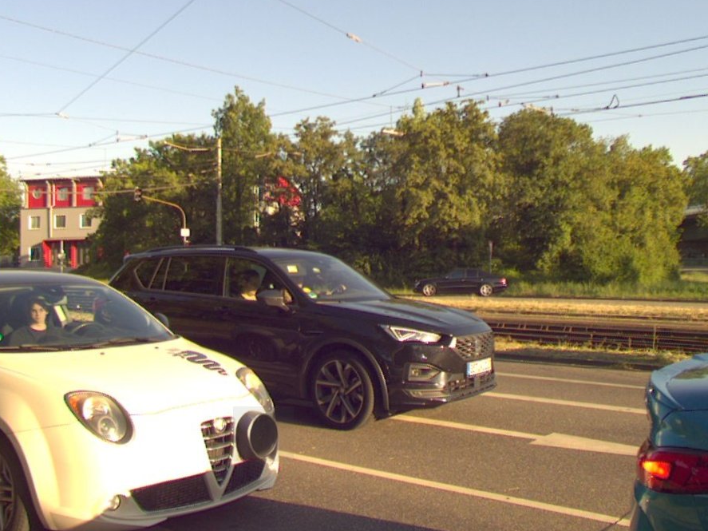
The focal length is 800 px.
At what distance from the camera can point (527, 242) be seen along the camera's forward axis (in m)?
50.1

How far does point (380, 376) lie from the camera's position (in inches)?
276

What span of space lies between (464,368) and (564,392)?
7.32ft

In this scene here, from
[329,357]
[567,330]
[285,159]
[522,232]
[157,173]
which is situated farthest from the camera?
[157,173]

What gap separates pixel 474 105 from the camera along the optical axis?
47958 millimetres

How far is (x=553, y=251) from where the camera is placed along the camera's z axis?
4888 cm

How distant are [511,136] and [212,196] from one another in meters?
25.6

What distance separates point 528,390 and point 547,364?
9.24ft

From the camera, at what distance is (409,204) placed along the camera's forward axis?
47.1 metres

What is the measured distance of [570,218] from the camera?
161 feet

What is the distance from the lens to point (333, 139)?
5665cm

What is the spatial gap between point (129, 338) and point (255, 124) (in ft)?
188

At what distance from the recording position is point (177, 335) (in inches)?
216

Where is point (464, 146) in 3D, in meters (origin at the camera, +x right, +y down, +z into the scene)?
(6.63, -6.96, 48.06)

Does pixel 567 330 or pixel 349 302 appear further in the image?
pixel 567 330

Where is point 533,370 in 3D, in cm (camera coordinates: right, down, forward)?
(256, 145, 1156)

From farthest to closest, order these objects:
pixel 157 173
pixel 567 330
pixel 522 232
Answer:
pixel 157 173, pixel 522 232, pixel 567 330

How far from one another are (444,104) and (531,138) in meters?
6.30

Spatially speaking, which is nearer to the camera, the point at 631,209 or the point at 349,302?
the point at 349,302

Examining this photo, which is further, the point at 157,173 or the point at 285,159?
the point at 157,173

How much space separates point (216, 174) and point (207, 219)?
16.7 feet

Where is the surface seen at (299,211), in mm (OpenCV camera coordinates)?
(-3824, -3713, 55935)

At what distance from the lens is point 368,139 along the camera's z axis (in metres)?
62.0
